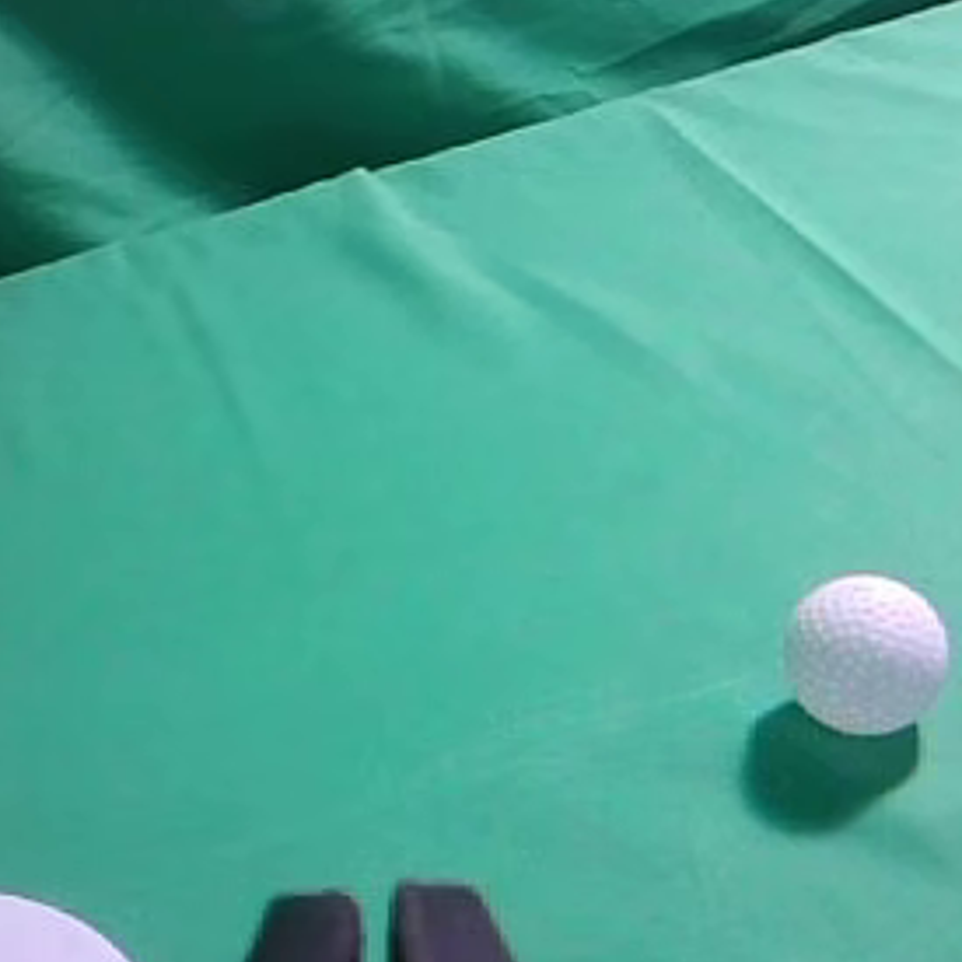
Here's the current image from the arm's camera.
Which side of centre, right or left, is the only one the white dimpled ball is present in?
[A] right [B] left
A

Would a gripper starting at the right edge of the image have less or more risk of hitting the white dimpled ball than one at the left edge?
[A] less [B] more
B

